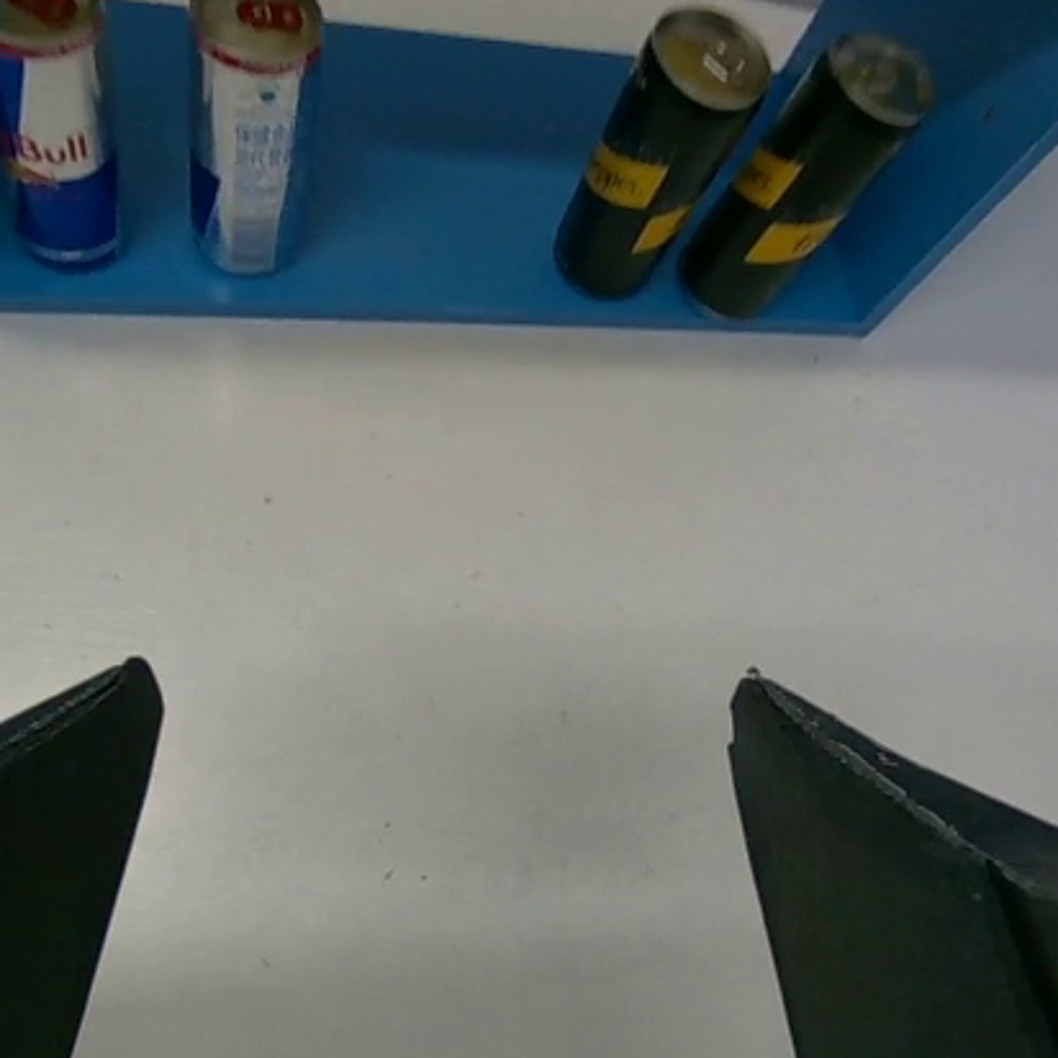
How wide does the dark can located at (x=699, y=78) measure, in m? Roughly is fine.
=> 0.05
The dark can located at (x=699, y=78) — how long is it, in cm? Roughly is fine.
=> 15
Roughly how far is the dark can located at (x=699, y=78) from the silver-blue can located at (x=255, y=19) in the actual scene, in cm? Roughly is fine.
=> 18
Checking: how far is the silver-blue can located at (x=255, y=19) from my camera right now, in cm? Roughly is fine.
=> 39
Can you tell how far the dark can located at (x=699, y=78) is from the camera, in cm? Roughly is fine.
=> 42
